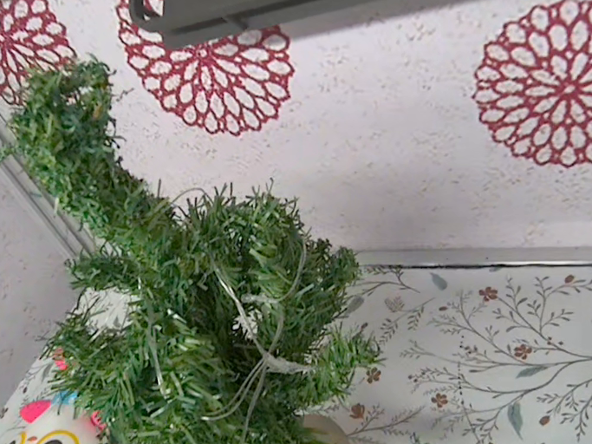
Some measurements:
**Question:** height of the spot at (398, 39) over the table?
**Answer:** Its height is 10 in.

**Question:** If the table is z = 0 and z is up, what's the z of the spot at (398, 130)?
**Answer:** Its height is 6 in.

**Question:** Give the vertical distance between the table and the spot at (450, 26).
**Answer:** Its height is 10 in.

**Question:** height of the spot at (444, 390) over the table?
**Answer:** It's 0 in up.

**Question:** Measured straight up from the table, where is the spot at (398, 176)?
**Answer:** It's 3 in up.

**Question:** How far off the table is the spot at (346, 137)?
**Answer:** Its height is 6 in.

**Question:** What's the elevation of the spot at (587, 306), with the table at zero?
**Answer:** Its height is 0 in.

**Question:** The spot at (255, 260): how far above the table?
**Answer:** It's 10 in up.

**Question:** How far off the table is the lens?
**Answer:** The camera is at 19 in.

